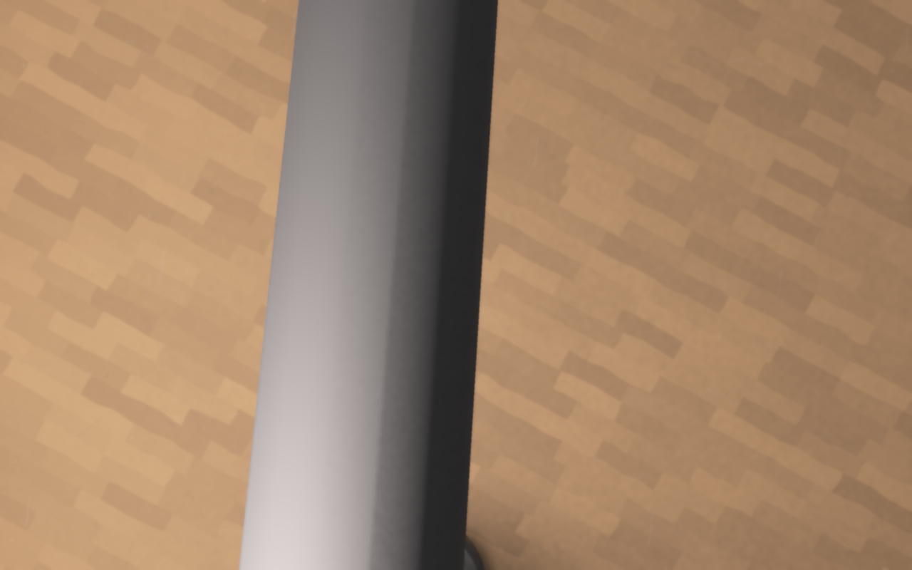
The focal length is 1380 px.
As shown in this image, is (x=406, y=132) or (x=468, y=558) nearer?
(x=406, y=132)

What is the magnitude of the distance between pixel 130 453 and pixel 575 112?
1.210ft

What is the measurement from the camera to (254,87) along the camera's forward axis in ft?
2.991

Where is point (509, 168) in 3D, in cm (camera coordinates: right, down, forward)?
(3.5, -7.7, 90.9)

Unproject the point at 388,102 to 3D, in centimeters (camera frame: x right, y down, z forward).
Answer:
(-1.7, -4.7, 35.4)

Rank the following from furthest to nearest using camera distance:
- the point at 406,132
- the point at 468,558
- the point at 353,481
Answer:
the point at 468,558
the point at 406,132
the point at 353,481

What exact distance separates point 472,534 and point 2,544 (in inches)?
12.06

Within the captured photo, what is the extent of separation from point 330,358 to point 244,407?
0.580m

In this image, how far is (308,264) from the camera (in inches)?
13.64

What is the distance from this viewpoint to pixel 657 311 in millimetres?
905

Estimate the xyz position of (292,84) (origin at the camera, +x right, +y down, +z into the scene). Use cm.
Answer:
(-4.4, -5.5, 37.4)

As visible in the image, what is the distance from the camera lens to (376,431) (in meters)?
0.330

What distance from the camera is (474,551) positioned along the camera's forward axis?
86.7 centimetres

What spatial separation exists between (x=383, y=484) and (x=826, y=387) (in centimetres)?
63.2

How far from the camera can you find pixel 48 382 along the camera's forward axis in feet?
2.961

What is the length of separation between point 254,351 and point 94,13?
249 millimetres

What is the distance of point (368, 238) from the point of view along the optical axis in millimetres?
344

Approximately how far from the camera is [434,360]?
1.119 feet

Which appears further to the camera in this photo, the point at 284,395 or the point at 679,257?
the point at 679,257

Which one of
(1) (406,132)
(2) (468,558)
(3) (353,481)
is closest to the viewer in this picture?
(3) (353,481)

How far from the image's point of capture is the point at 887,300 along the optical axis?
2.970 feet

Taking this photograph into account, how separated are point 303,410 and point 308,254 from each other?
4.0 cm
